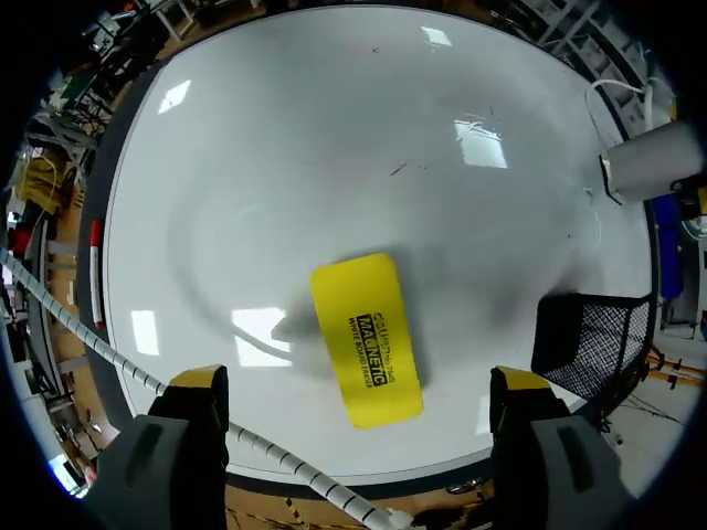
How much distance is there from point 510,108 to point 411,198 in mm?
171

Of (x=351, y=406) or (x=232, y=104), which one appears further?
(x=232, y=104)

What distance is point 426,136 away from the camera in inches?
6.27

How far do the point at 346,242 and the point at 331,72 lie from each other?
170mm

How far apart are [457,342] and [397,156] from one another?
0.480 ft

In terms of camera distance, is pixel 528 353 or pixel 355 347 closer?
pixel 355 347

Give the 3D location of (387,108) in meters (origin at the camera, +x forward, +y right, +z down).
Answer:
(0.160, 0.023, -0.135)

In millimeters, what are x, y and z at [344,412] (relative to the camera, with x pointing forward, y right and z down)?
(154, -11, 108)

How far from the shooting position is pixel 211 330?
6.05 inches

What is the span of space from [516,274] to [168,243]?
29.7 centimetres

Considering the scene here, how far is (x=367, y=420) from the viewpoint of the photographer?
0.421 feet

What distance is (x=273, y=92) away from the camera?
16.0 cm

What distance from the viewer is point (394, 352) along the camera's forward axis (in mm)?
129

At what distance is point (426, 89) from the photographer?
16.1 cm

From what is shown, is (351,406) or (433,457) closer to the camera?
(351,406)

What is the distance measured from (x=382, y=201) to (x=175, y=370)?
23.7 centimetres

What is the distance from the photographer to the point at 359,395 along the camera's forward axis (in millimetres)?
129

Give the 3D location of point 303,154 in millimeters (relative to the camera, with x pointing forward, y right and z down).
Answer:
(158, -42, -88)

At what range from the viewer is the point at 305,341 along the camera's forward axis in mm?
155

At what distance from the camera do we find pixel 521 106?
0.162 meters
